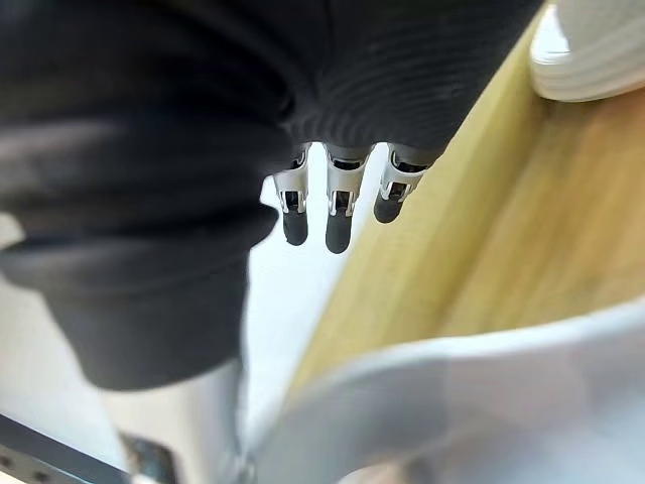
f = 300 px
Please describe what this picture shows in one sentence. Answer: A close view from a robot's wrist shows three dark-tipped mechanical fingers beneath a black covering, with a light brown wooden surface and blurred white objects nearby.
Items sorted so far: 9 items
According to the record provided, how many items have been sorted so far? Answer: 9 items
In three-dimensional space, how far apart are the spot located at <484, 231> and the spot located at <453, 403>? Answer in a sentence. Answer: The actual distance between the spot located at <484, 231> and the spot located at <453, 403> is close to 94 millimetres.
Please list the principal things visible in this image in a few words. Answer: Robotic fingers, black covering, wooden surface, white objects
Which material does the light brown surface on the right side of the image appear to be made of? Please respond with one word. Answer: Wood
